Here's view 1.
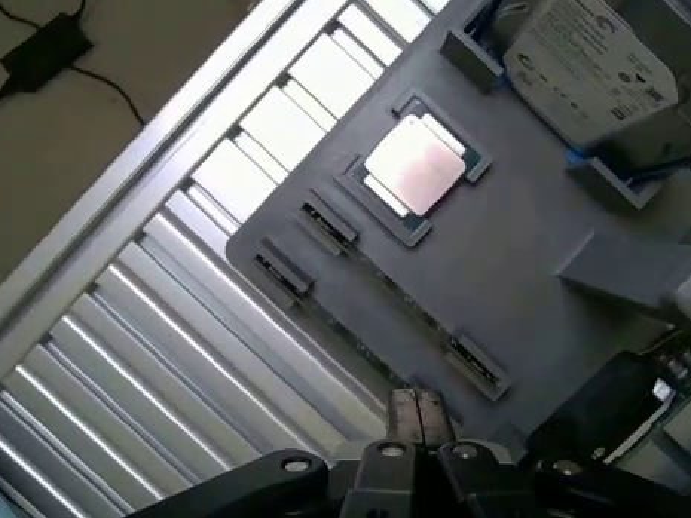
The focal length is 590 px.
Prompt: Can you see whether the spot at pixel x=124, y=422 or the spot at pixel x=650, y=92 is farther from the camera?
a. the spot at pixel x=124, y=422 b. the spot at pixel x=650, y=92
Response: a. the spot at pixel x=124, y=422

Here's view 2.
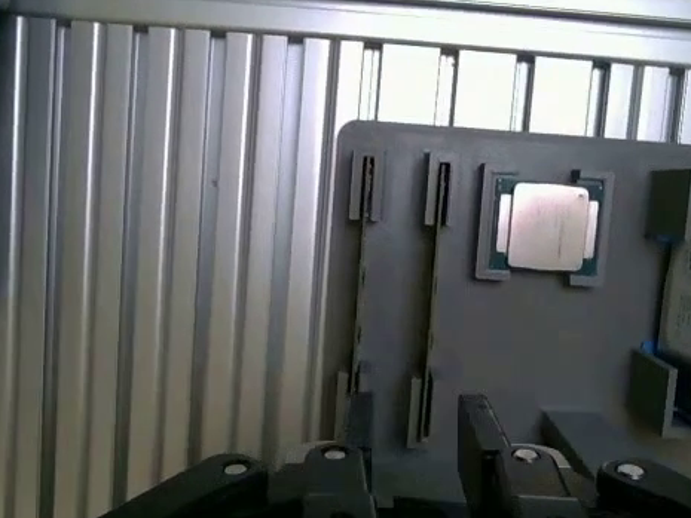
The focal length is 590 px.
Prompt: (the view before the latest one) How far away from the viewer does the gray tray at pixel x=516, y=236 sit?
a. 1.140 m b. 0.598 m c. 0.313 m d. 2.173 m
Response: c. 0.313 m

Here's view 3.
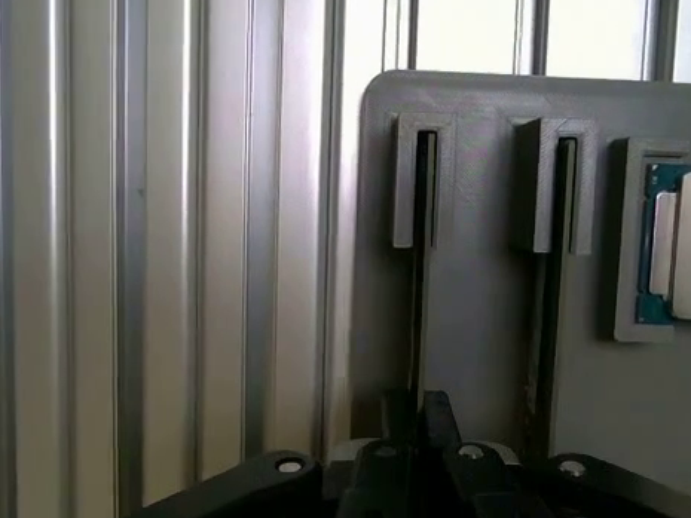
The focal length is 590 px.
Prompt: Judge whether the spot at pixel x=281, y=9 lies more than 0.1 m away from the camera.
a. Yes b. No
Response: a. Yes

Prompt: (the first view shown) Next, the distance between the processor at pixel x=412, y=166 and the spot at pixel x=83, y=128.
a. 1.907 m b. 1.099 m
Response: b. 1.099 m

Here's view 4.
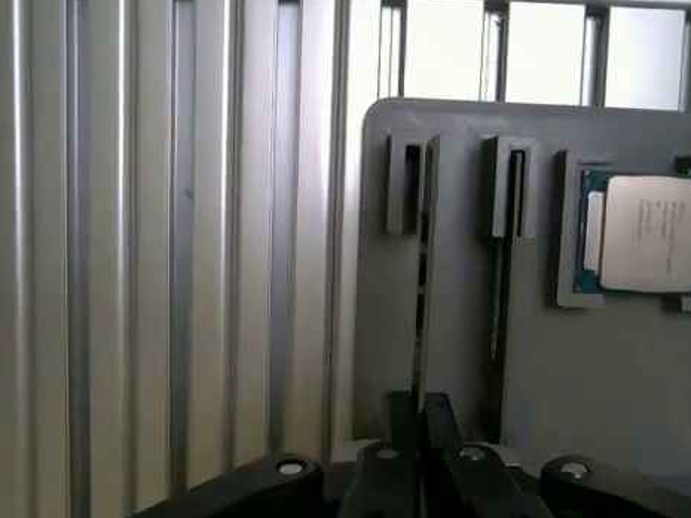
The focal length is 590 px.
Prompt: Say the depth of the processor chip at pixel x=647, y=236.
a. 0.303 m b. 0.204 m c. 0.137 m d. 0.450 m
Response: b. 0.204 m

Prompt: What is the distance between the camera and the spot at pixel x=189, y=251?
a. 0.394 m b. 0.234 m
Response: b. 0.234 m

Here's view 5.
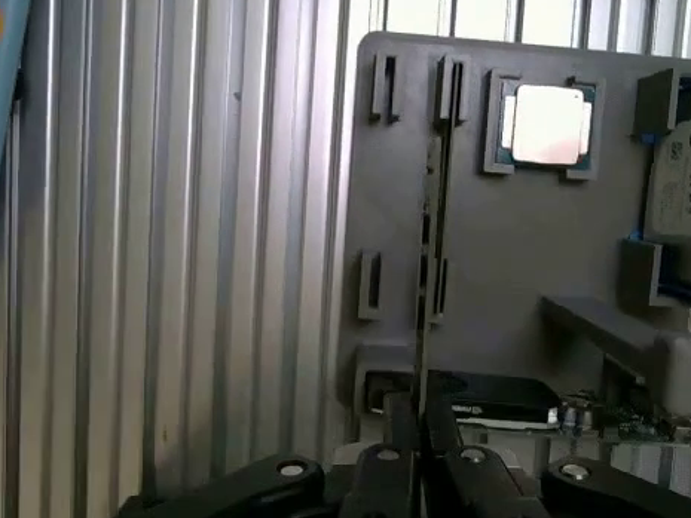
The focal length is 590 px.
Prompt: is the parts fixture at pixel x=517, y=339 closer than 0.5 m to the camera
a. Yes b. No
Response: a. Yes

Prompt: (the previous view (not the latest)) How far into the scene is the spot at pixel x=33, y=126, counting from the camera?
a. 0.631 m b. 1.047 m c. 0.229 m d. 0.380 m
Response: c. 0.229 m

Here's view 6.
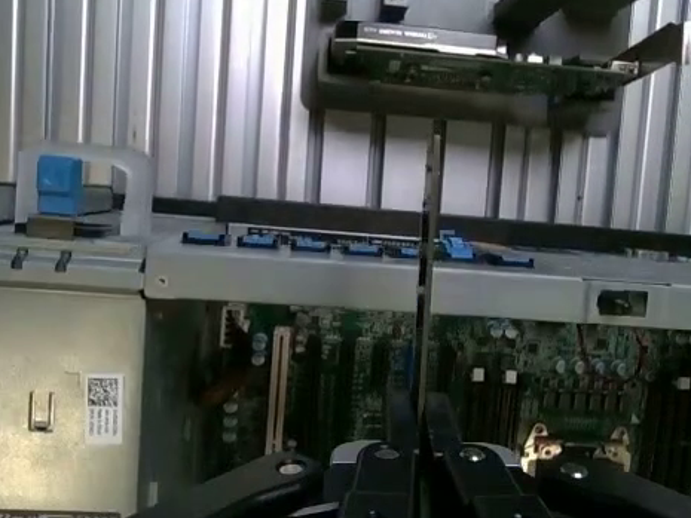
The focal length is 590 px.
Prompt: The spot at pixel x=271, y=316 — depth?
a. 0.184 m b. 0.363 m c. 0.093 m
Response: b. 0.363 m

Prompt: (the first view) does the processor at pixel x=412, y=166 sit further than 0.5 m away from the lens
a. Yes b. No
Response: b. No

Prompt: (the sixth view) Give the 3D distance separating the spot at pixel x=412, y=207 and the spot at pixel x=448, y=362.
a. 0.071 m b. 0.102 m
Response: b. 0.102 m

